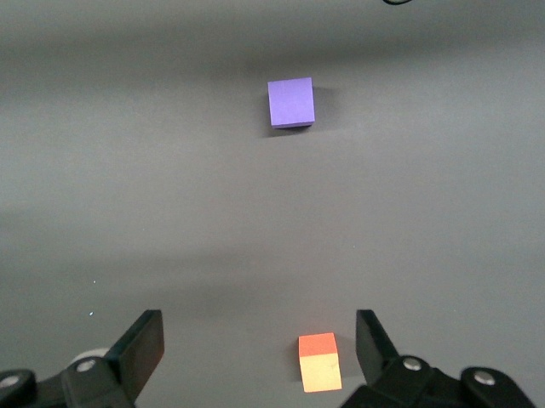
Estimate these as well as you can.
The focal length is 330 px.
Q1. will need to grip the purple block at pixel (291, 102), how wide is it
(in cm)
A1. About 6.2 centimetres

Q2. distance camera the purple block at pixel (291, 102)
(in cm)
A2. About 46.4 centimetres

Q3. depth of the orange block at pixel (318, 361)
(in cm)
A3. About 52.1 centimetres

